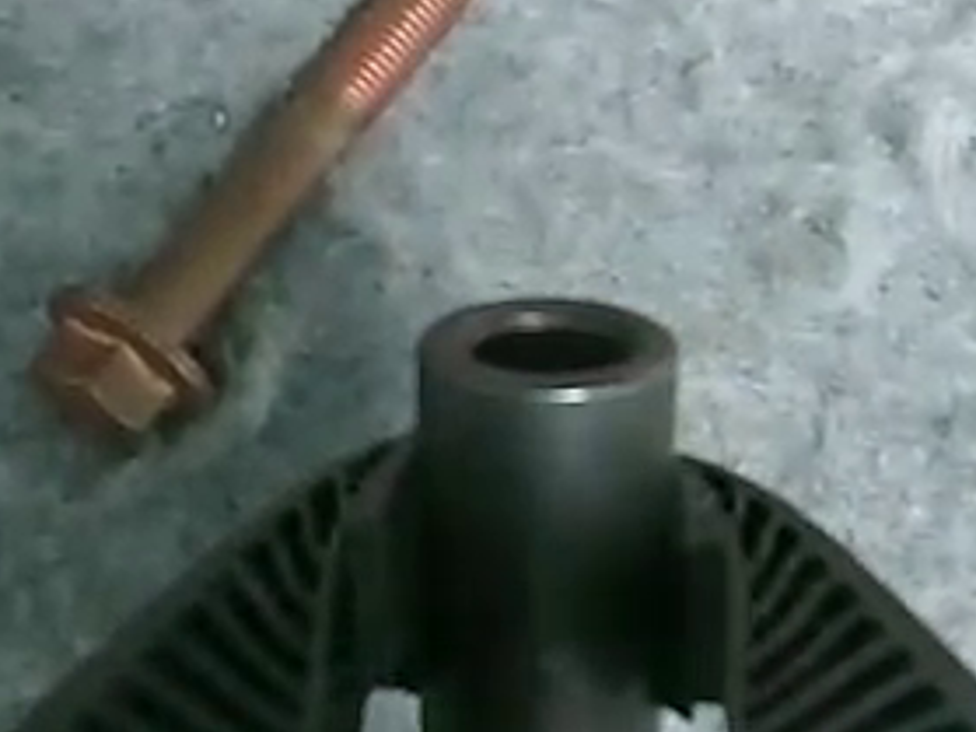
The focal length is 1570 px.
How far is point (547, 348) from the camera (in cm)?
12.7
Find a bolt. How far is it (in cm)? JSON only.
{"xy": [120, 369], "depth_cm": 16.4}
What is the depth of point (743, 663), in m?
0.103
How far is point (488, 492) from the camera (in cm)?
11.4
